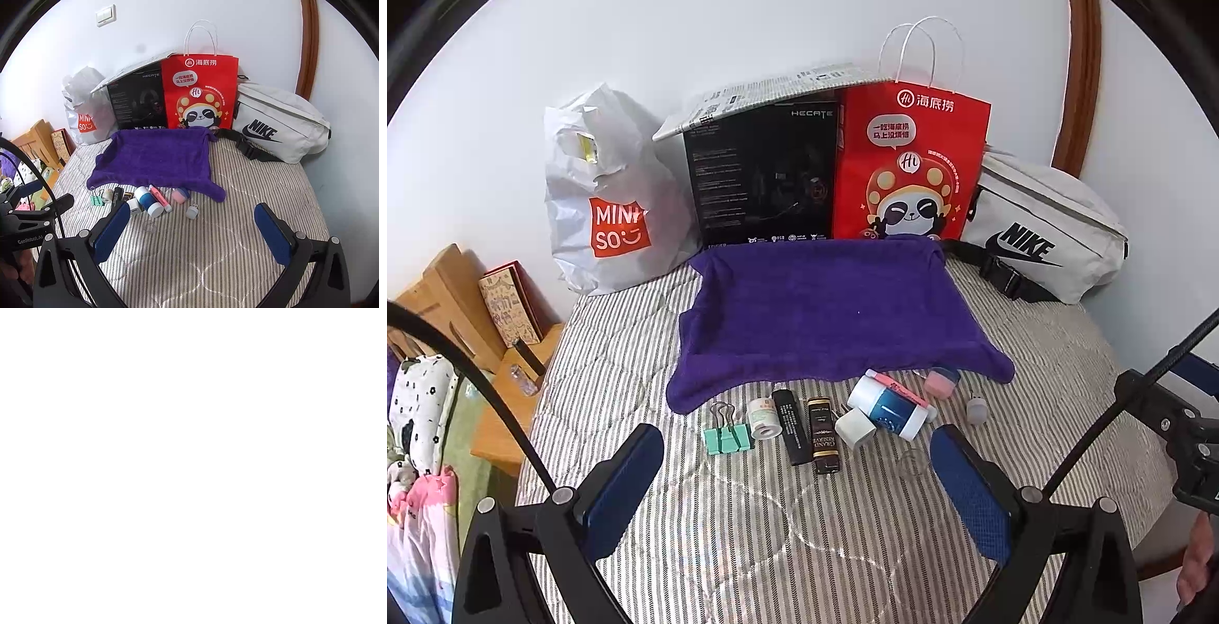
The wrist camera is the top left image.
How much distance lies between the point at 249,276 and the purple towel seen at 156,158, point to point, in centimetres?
39.6
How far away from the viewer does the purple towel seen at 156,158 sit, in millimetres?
433
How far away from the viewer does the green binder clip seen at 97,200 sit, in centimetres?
32.2
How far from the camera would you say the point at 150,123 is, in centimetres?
52.1
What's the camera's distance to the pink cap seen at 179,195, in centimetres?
32.9
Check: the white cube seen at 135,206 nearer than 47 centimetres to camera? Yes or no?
yes
